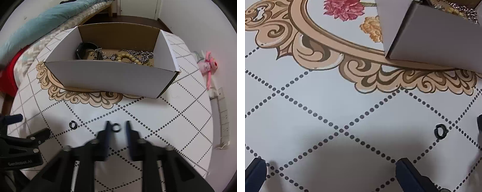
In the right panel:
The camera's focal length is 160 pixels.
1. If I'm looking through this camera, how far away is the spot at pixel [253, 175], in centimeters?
Its depth is about 7.4 centimeters.
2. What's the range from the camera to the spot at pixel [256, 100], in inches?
That's 4.6 inches.
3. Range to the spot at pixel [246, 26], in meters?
I'd estimate 0.136 meters.
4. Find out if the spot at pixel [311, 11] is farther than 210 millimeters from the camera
No
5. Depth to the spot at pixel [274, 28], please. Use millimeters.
139 millimeters or so.
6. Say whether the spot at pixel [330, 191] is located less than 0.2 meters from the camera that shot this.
Yes
